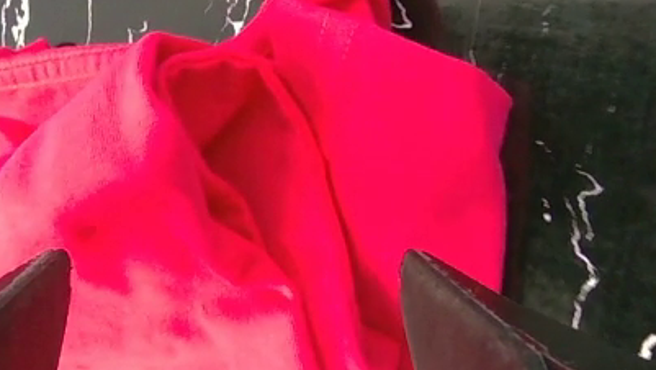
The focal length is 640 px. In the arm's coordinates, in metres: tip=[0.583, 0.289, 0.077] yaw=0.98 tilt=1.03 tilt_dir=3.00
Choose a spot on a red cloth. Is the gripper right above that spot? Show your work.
Red cloth: at (236, 190)
Spot straight below the gripper: (277, 256)
Error right in the image ≈ -0.010 m
Error up in the image ≈ 0.017 m
Image right, in the arm's axes = (cos(yaw), sin(yaw)) = (cos(0.98), sin(0.98)) = (0.557, 0.830)
Image up, in the arm's axes = (-sin(yaw), cos(yaw)) = (-0.830, 0.557)
Move = error right · image right + error up · image up = -0.010 · (0.557, 0.830) + 0.017 · (-0.830, 0.557) = (-0.020, 0.001) m
Goal = tip + move = (0.583, 0.289) + (-0.020, 0.001) = (0.563, 0.290) m
Distance to move = √((-0.020)² + 0.001²) = 0.02002 m
Lined up (within 0.02 m)? 0.02002 ≥ 0.02, so no
